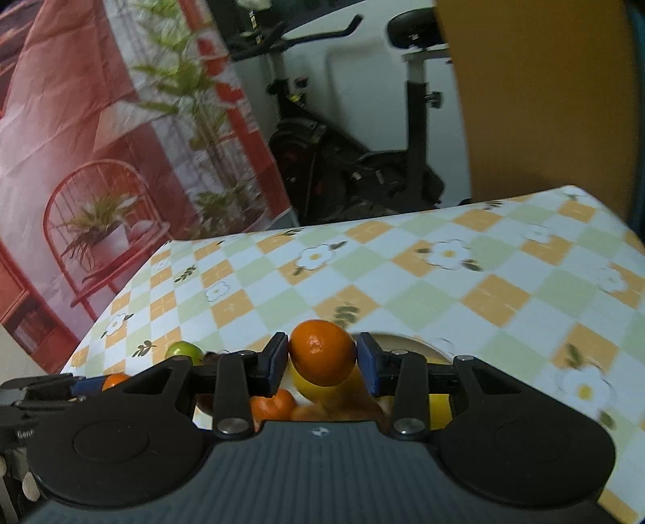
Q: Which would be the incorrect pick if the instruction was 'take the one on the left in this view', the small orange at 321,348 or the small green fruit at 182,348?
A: The small orange.
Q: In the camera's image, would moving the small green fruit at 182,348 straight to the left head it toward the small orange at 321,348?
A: No.
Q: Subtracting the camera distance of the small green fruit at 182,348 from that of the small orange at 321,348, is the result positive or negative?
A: Negative.
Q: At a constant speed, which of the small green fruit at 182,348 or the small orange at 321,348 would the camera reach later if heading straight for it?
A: The small green fruit.
